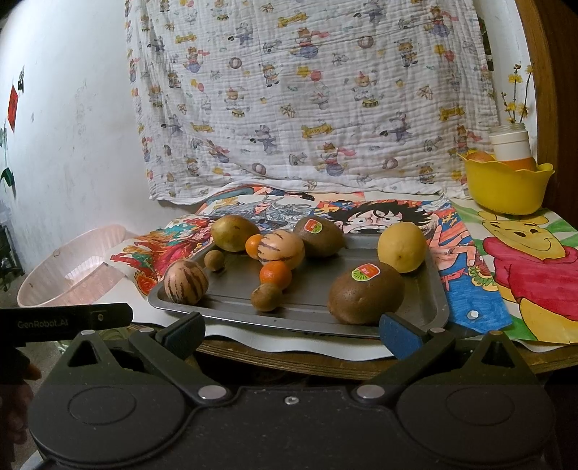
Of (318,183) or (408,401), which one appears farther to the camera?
(318,183)

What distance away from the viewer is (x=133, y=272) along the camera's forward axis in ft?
1.048

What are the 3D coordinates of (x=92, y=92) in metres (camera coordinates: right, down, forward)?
(-0.789, -0.622, 0.707)

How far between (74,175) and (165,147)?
2.302 feet

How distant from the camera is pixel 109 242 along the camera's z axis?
96.8cm

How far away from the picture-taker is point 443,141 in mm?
487

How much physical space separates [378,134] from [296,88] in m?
0.208

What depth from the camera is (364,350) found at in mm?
193

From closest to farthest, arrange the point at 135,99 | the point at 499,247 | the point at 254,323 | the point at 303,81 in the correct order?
the point at 254,323, the point at 499,247, the point at 303,81, the point at 135,99

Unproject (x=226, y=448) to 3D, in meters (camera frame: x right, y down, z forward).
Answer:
(-0.012, 0.036, 0.038)

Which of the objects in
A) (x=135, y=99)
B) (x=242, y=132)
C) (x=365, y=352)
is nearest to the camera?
(x=365, y=352)

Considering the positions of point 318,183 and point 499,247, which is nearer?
point 499,247

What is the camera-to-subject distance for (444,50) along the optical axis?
39.0 centimetres

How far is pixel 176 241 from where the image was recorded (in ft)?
1.425

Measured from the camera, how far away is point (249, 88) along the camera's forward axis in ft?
1.845

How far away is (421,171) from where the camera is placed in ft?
1.786

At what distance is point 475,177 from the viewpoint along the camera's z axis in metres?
0.400

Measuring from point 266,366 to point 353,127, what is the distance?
51.3 cm

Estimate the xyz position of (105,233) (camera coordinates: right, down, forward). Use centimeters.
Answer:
(-80.2, -6.9, 96.0)

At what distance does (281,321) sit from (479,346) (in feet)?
0.549

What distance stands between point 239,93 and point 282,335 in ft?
1.930

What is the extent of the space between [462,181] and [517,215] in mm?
175

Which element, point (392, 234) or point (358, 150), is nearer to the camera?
point (392, 234)
